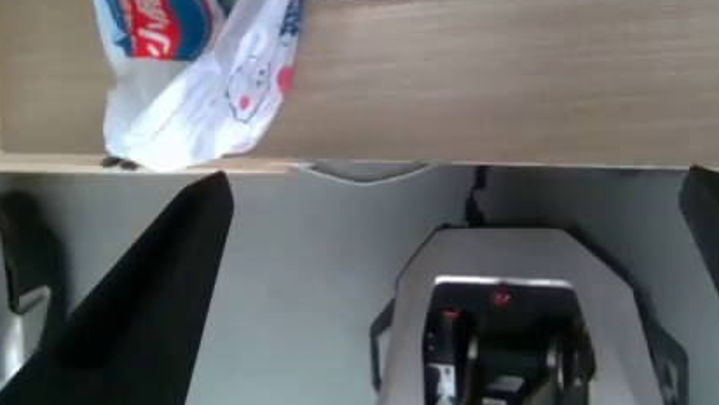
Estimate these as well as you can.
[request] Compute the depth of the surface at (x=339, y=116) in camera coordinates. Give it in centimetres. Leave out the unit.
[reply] 50.9
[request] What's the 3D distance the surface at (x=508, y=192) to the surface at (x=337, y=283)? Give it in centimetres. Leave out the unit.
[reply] 47.6
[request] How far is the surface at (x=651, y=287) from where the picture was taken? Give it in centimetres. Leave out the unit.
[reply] 102.1
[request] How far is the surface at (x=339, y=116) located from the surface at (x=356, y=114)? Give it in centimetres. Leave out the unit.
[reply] 1.8
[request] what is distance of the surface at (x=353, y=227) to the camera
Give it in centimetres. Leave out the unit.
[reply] 134.7
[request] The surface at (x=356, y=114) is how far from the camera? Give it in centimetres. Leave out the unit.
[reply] 49.9
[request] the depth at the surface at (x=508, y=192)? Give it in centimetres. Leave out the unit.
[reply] 114.5
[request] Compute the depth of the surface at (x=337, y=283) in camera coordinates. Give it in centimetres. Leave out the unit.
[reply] 137.9
